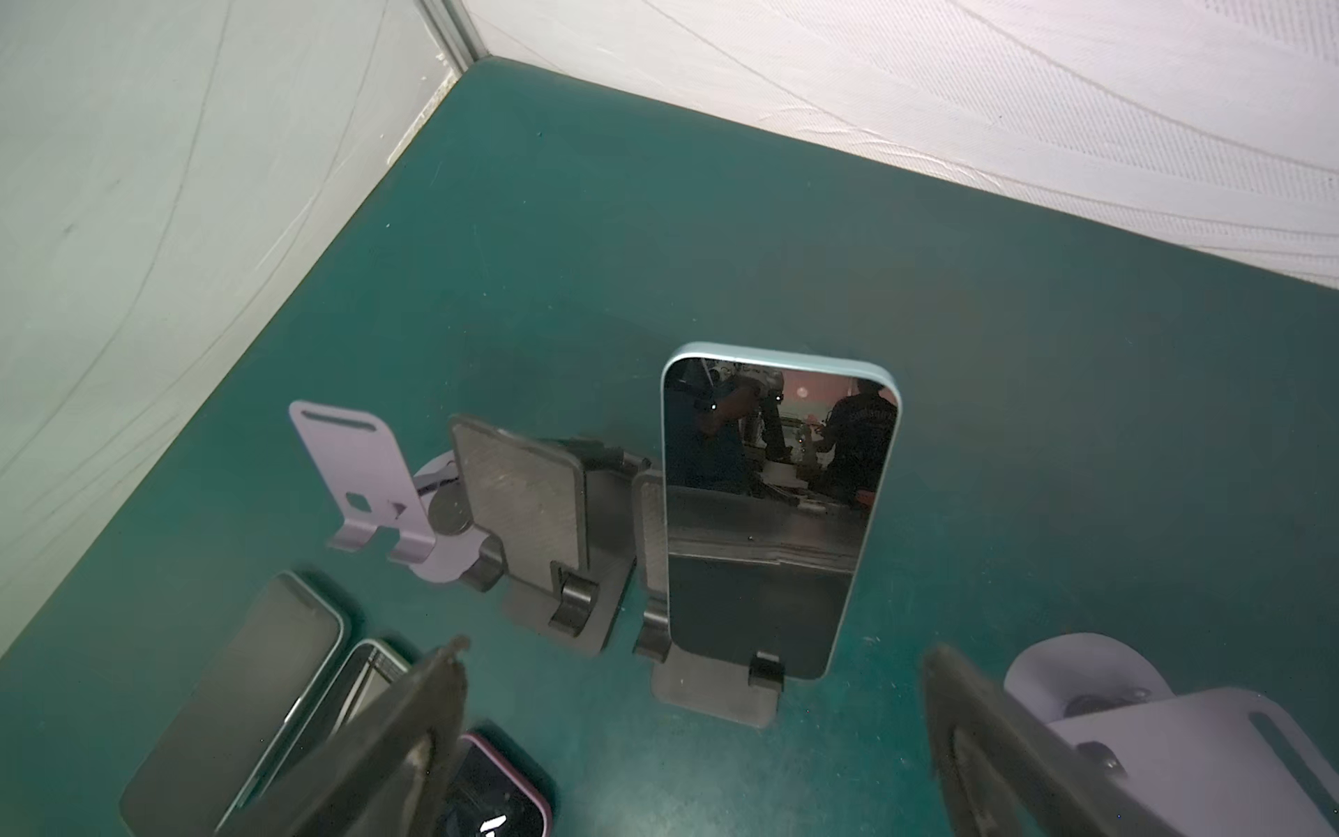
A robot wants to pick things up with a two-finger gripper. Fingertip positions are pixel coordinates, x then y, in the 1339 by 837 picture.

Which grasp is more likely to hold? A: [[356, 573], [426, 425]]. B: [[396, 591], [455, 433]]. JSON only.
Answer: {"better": "A", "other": "slips"}

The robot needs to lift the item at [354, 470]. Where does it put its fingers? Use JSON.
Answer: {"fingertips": [[327, 527], [367, 400]]}

